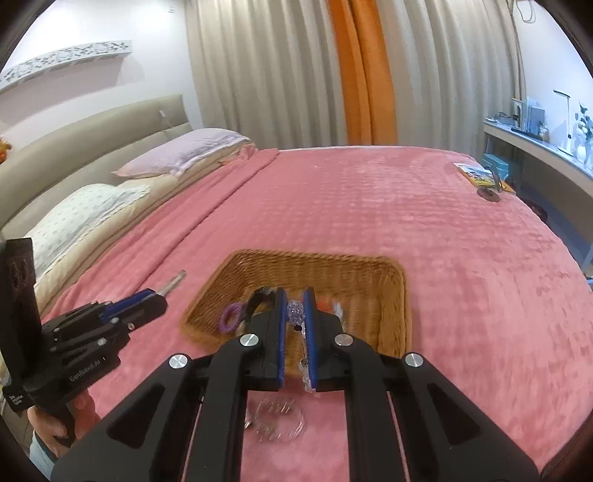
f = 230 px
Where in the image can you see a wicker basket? column 392, row 296
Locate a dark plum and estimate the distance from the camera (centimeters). I can't see the dark plum here.
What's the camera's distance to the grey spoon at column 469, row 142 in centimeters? I don't see the grey spoon anywhere in the frame.
